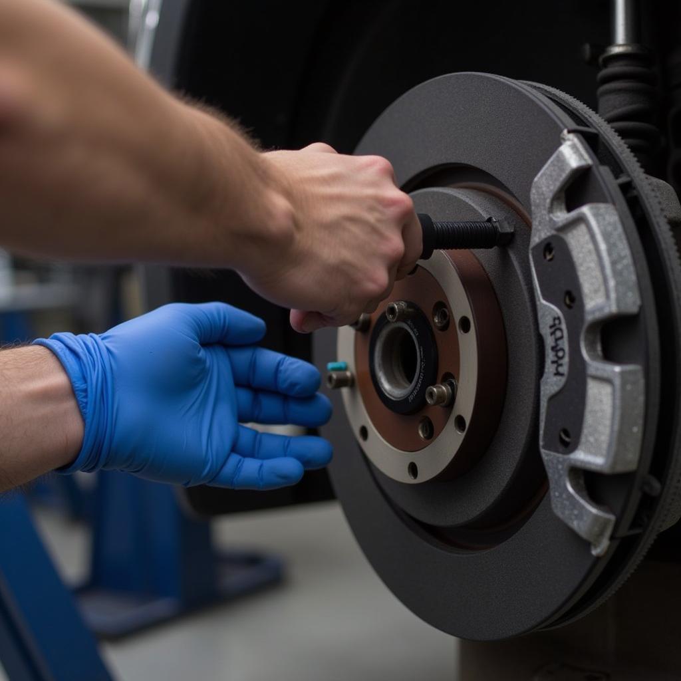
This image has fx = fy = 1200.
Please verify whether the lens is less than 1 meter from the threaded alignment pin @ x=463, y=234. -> Yes
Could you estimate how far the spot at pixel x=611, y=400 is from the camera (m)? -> Depth: 0.662 meters.
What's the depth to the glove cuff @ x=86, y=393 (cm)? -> Looks like 84.4 centimeters.
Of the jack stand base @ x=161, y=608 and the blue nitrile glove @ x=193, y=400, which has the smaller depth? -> The blue nitrile glove sits closer.
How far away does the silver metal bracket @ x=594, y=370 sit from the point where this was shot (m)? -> 0.669 meters from the camera.
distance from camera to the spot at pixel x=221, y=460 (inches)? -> 34.0 inches.
